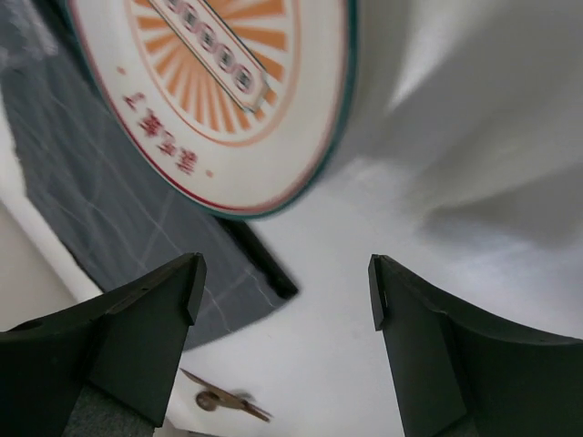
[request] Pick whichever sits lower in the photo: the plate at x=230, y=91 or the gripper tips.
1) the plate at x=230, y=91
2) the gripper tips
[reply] 2) the gripper tips
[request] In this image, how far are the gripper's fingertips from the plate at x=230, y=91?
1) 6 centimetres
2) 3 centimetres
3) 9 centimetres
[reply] 3) 9 centimetres
